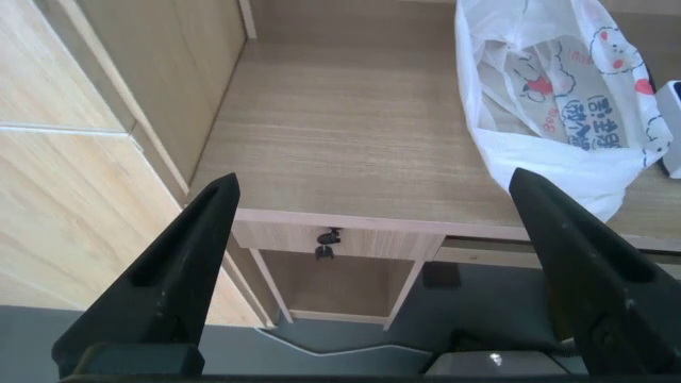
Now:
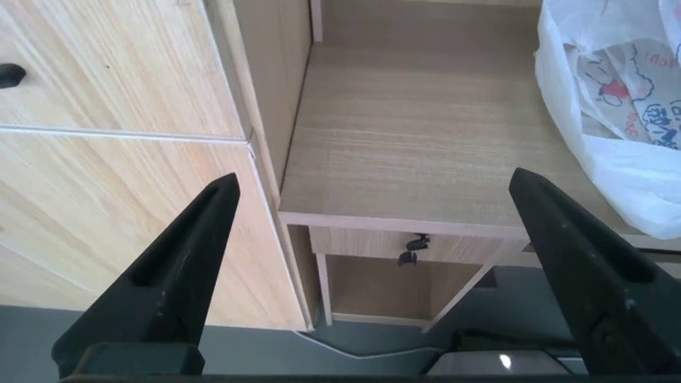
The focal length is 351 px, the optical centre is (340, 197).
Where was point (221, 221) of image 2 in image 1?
on the gripper
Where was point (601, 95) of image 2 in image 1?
[525, 91]
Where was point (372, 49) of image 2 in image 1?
[305, 46]
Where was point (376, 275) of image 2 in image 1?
[335, 272]
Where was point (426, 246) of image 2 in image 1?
[338, 240]
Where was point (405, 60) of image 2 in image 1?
[336, 56]
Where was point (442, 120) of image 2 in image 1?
[362, 115]
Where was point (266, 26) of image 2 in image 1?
[147, 19]
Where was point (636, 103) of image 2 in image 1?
[558, 99]
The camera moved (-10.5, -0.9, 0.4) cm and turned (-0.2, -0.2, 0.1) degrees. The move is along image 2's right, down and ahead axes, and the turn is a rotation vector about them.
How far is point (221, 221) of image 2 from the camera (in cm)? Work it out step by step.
Same point in image 1: it moves with the camera, so can't triangulate
Estimated depth ≈ 11.2 cm
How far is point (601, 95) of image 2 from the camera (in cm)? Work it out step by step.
Same point in image 1: (525, 91)
Lens distortion: small
Corrected for the turn = (525, 91) rotated by (0.2, 0.2, -0.1) degrees = (527, 89)
Disparity in x = 527 - 601 = -74 px
Pixels from centre = 527 - 340 = 187 px
Depth = (focal length · move right - pixels from centre · move ahead) / disparity = (351 · (-10.5) - 187 · 0.4) / (-74) = (-3685.5 - 74.8) / (-74) = -3760.3 / (-74) = 50.8 cm
